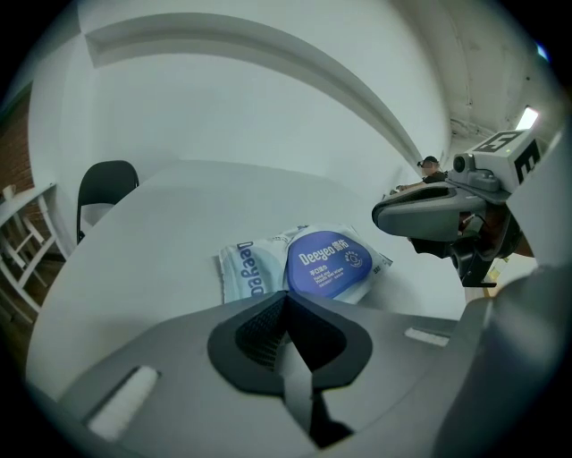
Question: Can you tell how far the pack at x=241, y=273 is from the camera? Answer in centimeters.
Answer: 12.2 centimeters or so.

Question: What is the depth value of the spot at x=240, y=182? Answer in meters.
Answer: About 0.389 meters from the camera.

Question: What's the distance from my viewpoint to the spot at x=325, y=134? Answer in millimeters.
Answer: The depth is 783 millimeters.

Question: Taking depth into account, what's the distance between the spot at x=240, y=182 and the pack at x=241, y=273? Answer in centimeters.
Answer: Estimated: 33.4 centimeters.

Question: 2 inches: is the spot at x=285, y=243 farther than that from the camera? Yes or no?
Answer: Yes

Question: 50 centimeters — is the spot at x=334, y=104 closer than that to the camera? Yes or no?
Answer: No

